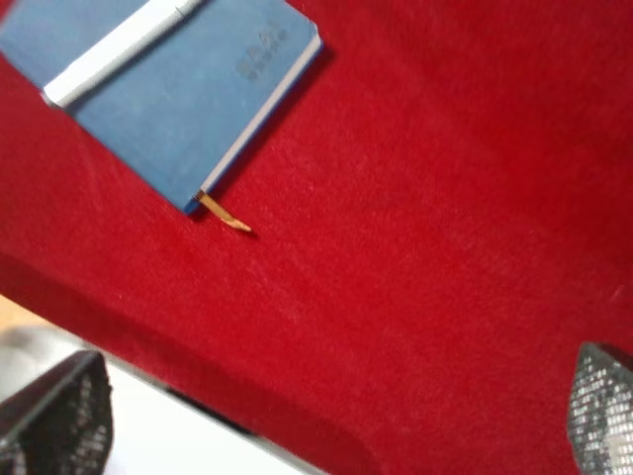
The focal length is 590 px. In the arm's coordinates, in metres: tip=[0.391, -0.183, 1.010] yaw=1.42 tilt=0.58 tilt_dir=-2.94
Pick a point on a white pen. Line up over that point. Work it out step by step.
White pen: pixel (156, 15)
Going straight down, the gripper lands at: (414, 348)
Gap right in the image ≈ -0.179 m
Gap up in the image ≈ 0.241 m
Image right, in the arm's axes = (cos(yaw), sin(yaw)) = (cos(1.42), sin(1.42)) = (0.150, 0.989)
Image up, in the arm's axes = (-sin(yaw), cos(yaw)) = (-0.989, 0.150)
Move = gap right × image right + gap up × image up = -0.179 × (0.150, 0.989) + 0.241 × (-0.989, 0.150) = (-0.265, -0.141) m
Goal = tip + move = (0.391, -0.183) + (-0.265, -0.141) = (0.126, -0.324) m
Distance to move = √((-0.265)² + (-0.141)²) = 0.300 m
Already lined up (within 0.02 m)? 0.300 ≥ 0.02, so no
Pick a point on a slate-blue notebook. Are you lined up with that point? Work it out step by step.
Slate-blue notebook: pixel (179, 111)
Going straight down, the gripper lands at: (414, 348)
Gap right in the image ≈ -0.165 m
Gap up in the image ≈ 0.171 m
Image right, in the arm's axes = (cos(yaw), sin(yaw)) = (cos(1.42), sin(1.42)) = (0.150, 0.989)
Image up, in the arm's axes = (-sin(yaw), cos(yaw)) = (-0.989, 0.150)
Move = gap right × image right + gap up × image up = -0.165 × (0.150, 0.989) + 0.171 × (-0.989, 0.150) = (-0.194, -0.138) m
Goal = tip + move = (0.391, -0.183) + (-0.194, -0.138) = (0.197, -0.321) m
Distance to move = √((-0.194)² + (-0.138)²) = 0.238 m
Lined up (within 0.02 m)? 0.238 ≥ 0.02, so no
